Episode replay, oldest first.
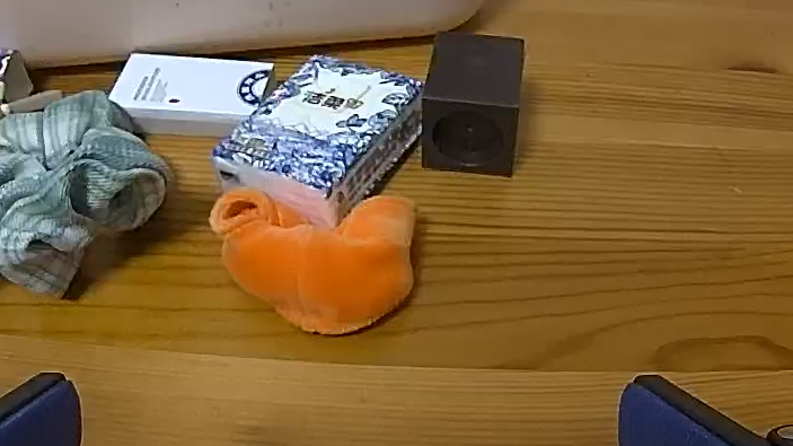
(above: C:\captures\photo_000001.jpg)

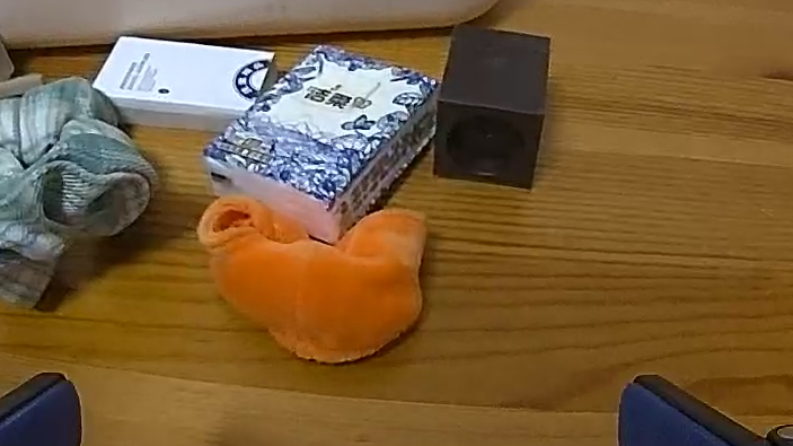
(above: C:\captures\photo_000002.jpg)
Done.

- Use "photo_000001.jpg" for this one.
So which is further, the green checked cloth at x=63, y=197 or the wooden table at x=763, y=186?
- From the camera's viewpoint, the farther of the green checked cloth at x=63, y=197 and the wooden table at x=763, y=186 is the wooden table.
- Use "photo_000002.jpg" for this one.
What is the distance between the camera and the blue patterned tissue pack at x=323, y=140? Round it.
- Seen from the camera, the blue patterned tissue pack at x=323, y=140 lies at a depth of 24 cm.
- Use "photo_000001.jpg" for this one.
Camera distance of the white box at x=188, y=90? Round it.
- The depth of the white box at x=188, y=90 is 30 cm.
